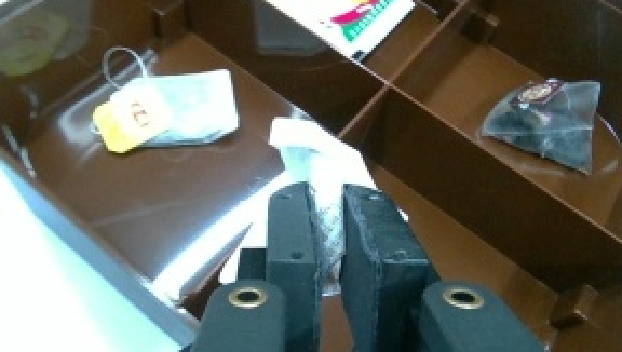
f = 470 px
### how far away is the yellow tag at 124,124 from the point at 9,106
Use millimeters.
46

### Estimate the camera's range to the yellow tag at 124,124. Use millimeters.
213

### Which sits closer to the camera, the dark pyramid tea bag at 549,124 or the white tea bag packet at 318,171, in this frame?
white tea bag packet

### is the point at 458,104 closer than 580 mm to the camera
yes

